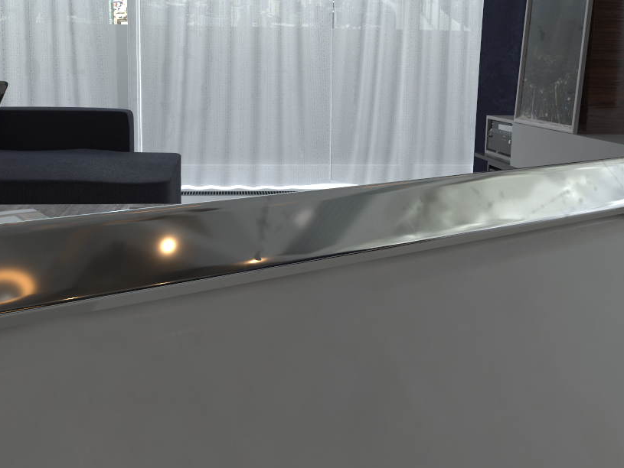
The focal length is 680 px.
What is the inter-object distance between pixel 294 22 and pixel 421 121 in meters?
0.98

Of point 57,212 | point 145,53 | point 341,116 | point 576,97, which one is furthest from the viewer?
point 341,116

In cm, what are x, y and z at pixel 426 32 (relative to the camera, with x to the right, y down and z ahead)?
(69, -121, 397)

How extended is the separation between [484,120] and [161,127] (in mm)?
1946

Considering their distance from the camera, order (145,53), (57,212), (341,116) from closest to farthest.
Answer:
(57,212)
(145,53)
(341,116)

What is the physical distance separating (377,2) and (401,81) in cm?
49

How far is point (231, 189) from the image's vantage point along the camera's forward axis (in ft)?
13.1

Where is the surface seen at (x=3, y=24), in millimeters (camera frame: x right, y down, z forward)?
(-1747, -1177, 3660)

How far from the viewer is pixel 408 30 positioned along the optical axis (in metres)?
3.95

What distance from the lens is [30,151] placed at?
3.10m

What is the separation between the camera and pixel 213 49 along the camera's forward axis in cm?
379

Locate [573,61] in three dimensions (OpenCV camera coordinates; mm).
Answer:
(952, -626, 2438)

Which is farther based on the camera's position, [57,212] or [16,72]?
[16,72]

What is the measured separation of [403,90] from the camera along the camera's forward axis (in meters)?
4.03

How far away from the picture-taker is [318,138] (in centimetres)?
402

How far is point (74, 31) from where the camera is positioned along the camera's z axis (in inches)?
145

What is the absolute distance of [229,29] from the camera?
3.78 metres

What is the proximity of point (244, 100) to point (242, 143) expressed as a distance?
257 millimetres

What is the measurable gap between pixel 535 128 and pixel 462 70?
4.70ft

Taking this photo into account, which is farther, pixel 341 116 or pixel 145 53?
pixel 341 116

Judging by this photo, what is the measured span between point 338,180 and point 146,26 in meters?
1.45

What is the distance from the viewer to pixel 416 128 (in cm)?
406
